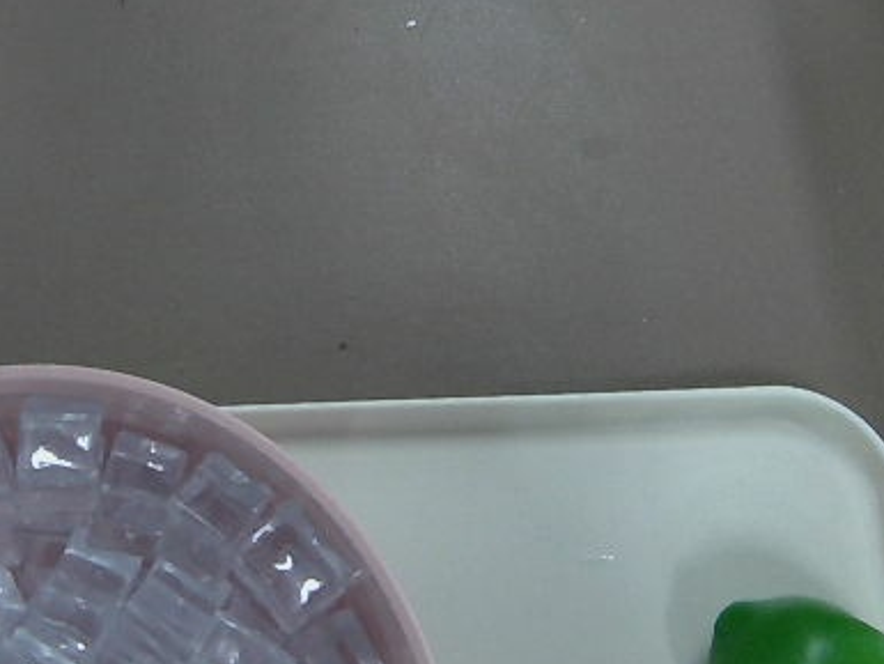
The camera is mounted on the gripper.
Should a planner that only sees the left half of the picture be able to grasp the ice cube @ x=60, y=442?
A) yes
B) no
A) yes
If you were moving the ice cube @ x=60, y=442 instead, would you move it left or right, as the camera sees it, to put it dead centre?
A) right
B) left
A) right
